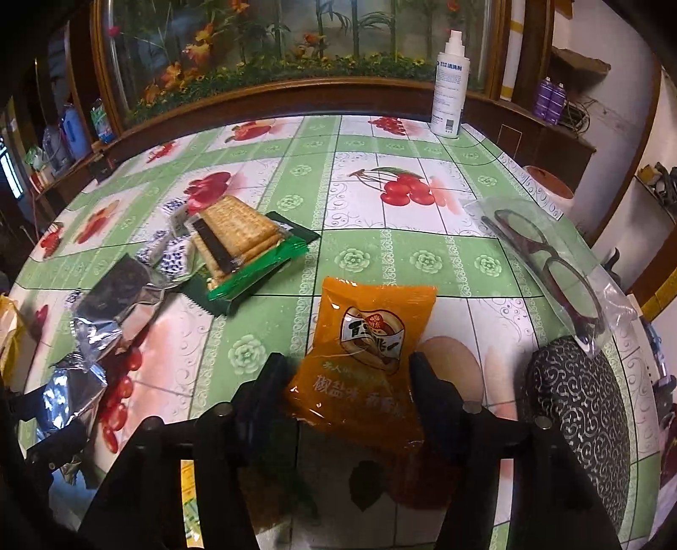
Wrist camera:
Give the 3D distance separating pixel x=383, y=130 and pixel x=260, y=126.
About 19 cm.
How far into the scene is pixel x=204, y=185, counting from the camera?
About 24 cm.
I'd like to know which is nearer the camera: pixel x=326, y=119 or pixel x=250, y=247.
Pixel x=250, y=247.
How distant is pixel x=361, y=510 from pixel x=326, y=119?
About 45 cm.
